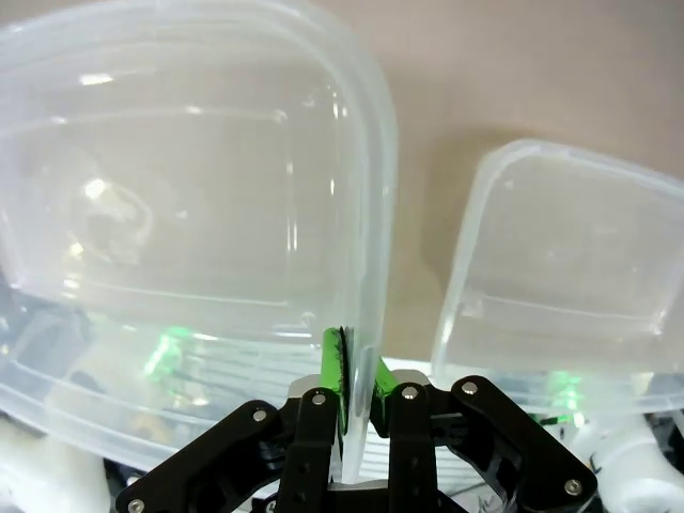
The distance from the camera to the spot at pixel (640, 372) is 37 centimetres.
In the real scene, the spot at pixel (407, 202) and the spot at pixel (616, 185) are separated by 20 centimetres, point to point.
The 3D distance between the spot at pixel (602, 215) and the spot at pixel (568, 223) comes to 4 centimetres.
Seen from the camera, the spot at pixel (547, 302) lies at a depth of 35 centimetres.
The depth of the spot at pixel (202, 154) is 28 centimetres.
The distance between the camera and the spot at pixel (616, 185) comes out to 29 centimetres.
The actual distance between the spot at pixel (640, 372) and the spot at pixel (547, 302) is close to 20 centimetres.
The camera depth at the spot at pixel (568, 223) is 31 centimetres.
